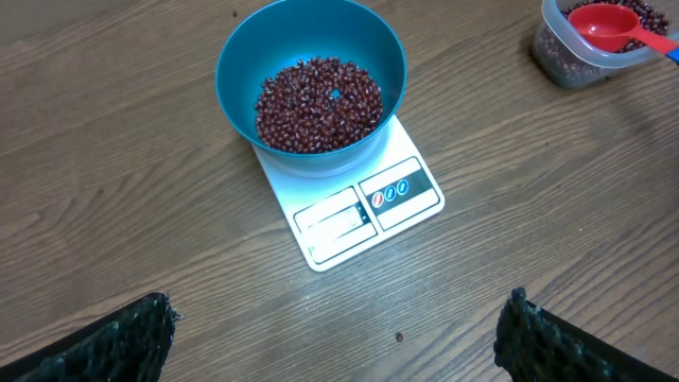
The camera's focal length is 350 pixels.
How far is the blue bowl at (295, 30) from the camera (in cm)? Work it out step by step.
True size: about 16.3 cm
Edge pixels: (240, 25), (382, 127)
Apparent size = sqrt((382 - 240)^2 + (127 - 25)^2) = 175 px
Depth = focal length * true size / apparent size = 350 * 16.3 / 175 = 32.6 cm
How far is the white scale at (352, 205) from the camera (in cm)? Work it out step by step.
True size: about 15.1 cm
Edge pixels: (283, 212), (416, 150)
Apparent size = sqrt((416 - 283)^2 + (212 - 150)^2) = 147 px
Depth = focal length * true size / apparent size = 350 * 15.1 / 147 = 36.0 cm
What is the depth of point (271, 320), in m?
0.332
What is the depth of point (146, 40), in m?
0.446
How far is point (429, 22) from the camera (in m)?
0.445
